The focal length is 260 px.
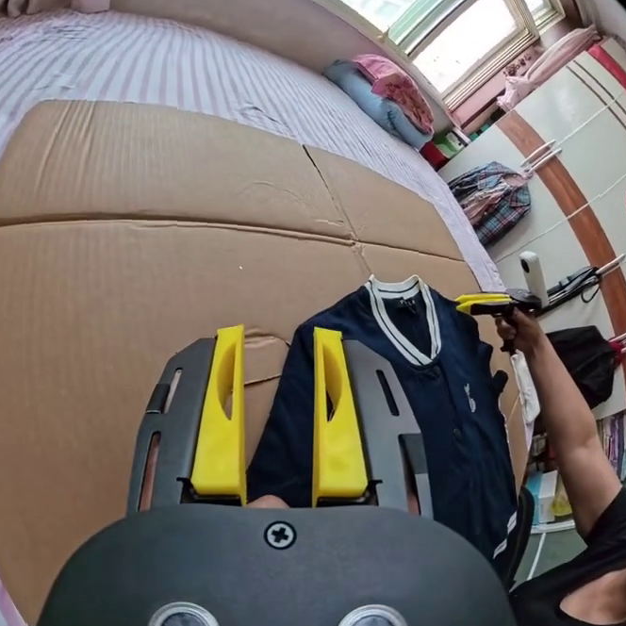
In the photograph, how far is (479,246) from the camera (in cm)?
128.4

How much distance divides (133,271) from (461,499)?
20.87 inches

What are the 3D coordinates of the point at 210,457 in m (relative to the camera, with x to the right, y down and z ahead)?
(-0.027, 0.040, 0.063)

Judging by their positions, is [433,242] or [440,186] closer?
[433,242]

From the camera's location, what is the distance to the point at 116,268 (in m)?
0.181

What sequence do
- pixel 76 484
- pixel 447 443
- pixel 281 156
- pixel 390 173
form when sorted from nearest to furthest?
pixel 76 484
pixel 447 443
pixel 281 156
pixel 390 173

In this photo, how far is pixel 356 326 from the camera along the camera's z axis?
0.330 m

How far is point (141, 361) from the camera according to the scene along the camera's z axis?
0.169m

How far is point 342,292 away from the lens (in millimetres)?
355

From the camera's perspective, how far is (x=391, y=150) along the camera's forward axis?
3.398ft

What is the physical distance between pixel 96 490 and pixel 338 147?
83.2 cm

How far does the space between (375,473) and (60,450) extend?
0.190 metres

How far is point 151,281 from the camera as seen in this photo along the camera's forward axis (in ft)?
0.650

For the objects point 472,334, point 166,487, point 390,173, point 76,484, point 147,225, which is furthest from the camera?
point 390,173

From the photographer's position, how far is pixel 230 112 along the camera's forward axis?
0.438m

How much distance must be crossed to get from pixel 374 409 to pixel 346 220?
0.414 meters

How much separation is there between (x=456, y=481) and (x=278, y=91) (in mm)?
1029

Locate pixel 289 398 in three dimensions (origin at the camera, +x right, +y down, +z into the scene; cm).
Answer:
(-2.0, 7.7, 23.1)

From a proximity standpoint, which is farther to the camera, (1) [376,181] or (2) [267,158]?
(1) [376,181]

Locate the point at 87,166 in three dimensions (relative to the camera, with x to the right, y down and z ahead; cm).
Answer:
(-23.3, -16.5, 19.2)

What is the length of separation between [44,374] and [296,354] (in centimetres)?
21.7

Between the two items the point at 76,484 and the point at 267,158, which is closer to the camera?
the point at 76,484

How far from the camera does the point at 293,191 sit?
387 mm
